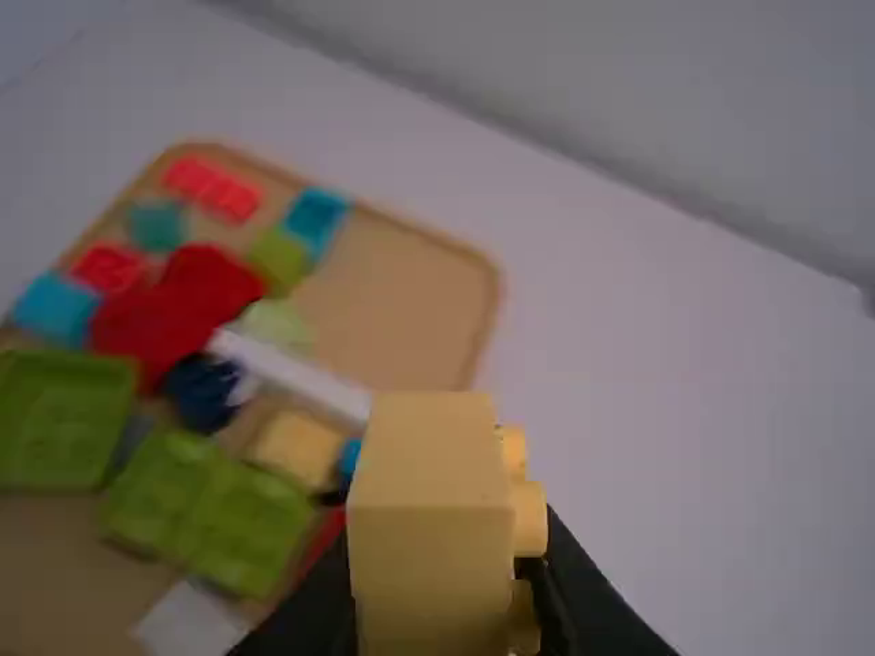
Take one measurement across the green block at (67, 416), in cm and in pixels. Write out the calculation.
Physical span ≈ 6.6 cm
Edges: (67, 353), (67, 488)
Apparent span = 488 − 353 = 135 px
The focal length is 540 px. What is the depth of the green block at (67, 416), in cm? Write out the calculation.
Depth = focal length × physical span ÷ apparent span = 540 × 6.6 ÷ 135 = 26.4 cm
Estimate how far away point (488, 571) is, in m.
0.063
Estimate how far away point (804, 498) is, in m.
0.373
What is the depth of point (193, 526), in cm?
26.1
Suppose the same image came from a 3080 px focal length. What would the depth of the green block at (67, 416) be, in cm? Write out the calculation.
Depth = focal length × physical span ÷ apparent span = 3080 × 6.6 ÷ 135 = 150.6 cm
